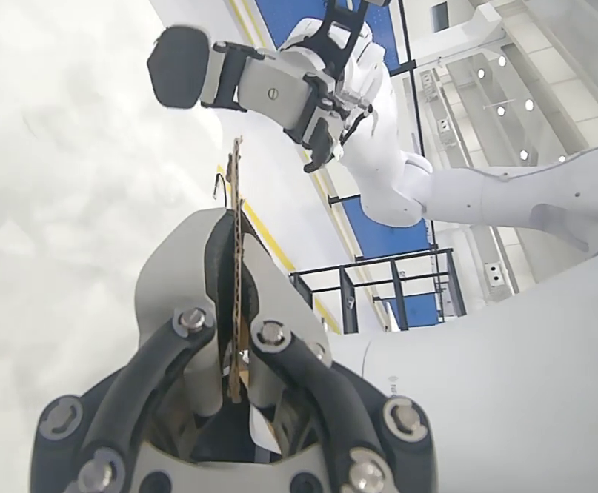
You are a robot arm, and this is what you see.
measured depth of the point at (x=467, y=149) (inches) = 213.3
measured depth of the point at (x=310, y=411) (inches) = 2.9
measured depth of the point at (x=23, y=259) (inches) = 9.9
